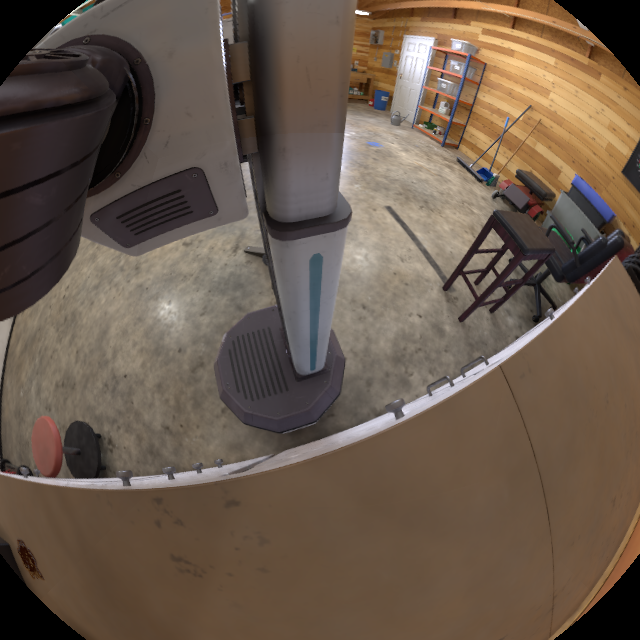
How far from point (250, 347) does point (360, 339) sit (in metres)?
0.57

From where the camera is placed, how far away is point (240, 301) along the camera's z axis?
1287 mm

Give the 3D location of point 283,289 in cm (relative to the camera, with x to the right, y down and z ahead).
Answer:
(-5.9, -5.0, 38.4)

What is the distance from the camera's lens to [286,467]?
0.547ft

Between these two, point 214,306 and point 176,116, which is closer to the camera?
point 176,116

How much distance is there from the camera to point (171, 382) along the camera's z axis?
1.05 meters

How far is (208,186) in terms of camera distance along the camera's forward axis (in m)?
0.17

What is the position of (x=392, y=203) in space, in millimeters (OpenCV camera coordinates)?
(618, -993, 1805)

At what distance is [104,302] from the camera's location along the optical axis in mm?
1252

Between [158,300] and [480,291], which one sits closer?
[158,300]

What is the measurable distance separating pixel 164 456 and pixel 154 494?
107.5 centimetres

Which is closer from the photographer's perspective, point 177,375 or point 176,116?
point 176,116

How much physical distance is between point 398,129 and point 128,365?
481.2cm

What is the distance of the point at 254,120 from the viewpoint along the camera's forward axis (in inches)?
6.96

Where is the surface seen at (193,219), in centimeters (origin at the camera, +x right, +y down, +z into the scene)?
(-12.5, -9.9, 19.9)

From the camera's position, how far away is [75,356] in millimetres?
1039

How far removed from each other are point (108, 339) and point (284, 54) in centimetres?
173.0

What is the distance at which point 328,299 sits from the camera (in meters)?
0.43

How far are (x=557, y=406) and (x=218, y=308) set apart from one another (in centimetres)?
140.2

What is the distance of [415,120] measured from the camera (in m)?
3.34

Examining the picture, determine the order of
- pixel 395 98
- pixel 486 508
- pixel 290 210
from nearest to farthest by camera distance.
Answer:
pixel 486 508 → pixel 290 210 → pixel 395 98

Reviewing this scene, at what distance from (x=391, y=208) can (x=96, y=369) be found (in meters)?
2.48

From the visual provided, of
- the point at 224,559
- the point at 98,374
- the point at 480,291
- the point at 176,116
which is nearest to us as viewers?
the point at 176,116
